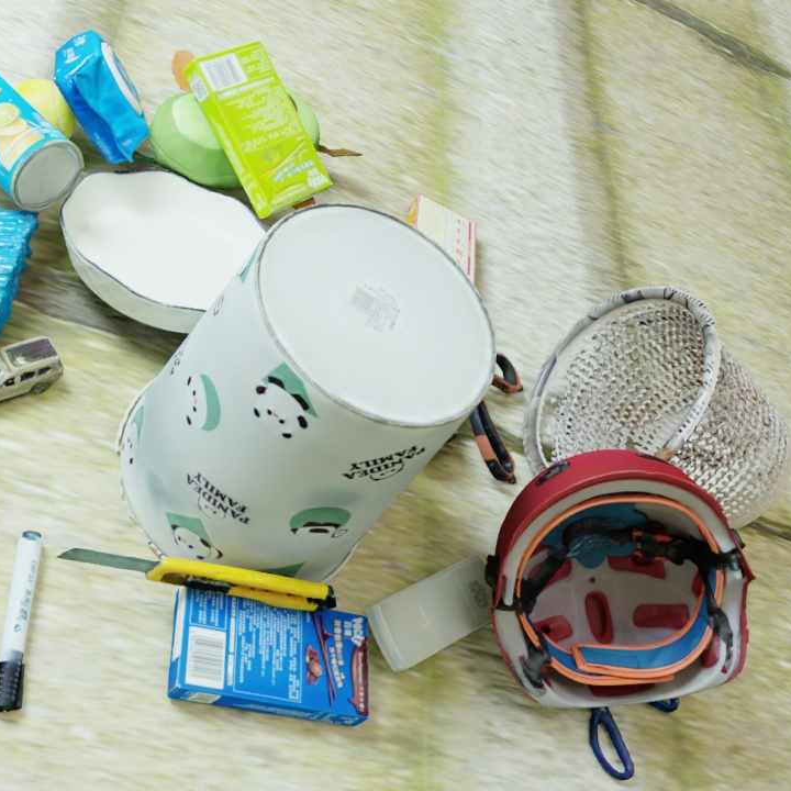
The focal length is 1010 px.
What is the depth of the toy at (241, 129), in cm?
102.3
